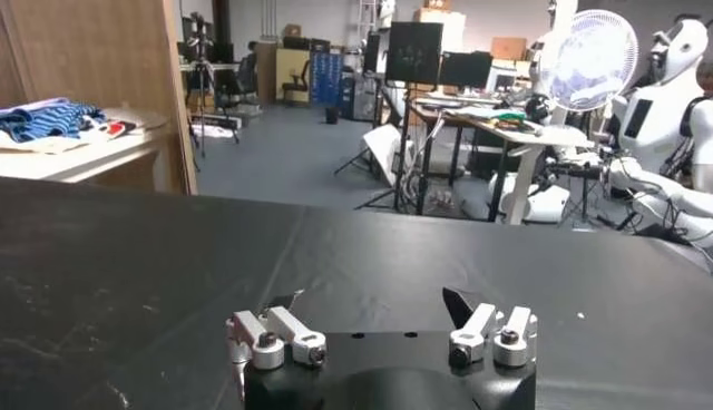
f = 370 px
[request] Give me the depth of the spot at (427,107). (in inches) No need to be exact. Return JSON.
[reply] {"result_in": 96}
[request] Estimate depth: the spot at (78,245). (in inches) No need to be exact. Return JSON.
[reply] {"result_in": 18}
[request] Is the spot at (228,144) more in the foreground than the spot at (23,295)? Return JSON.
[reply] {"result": false}
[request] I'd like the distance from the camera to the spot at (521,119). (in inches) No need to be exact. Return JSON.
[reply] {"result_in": 69}
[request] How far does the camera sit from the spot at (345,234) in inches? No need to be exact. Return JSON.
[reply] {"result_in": 22}
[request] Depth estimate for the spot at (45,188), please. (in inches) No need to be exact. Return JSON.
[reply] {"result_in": 24}
